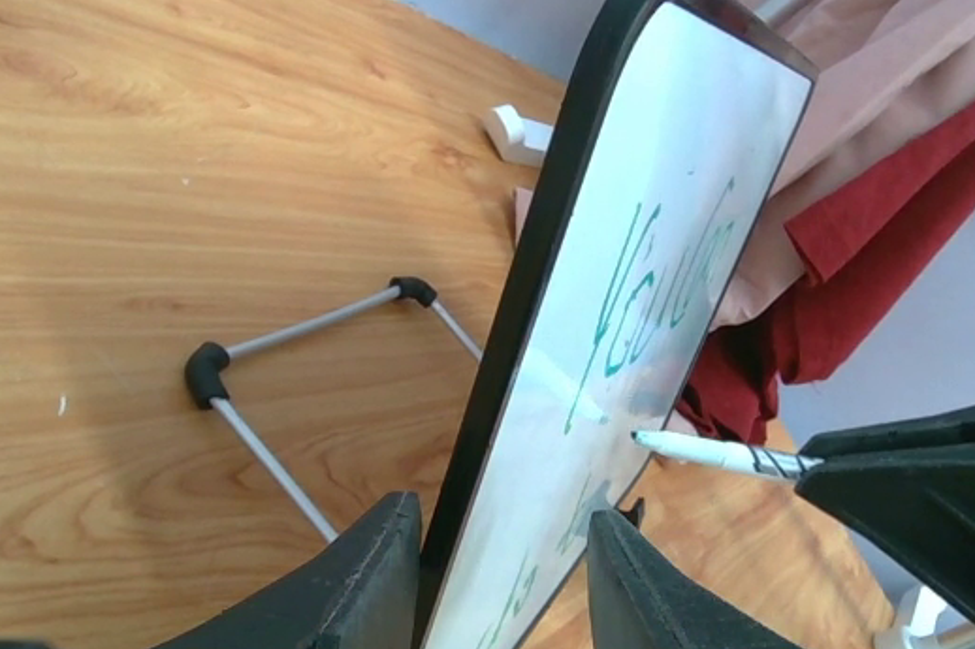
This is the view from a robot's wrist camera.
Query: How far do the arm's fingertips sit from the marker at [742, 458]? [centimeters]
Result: 13.7
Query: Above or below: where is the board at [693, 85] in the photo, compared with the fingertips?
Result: above
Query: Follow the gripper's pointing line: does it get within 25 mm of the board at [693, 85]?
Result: no
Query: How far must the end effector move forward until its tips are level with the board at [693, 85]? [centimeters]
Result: 6.1
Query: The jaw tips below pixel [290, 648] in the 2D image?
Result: no
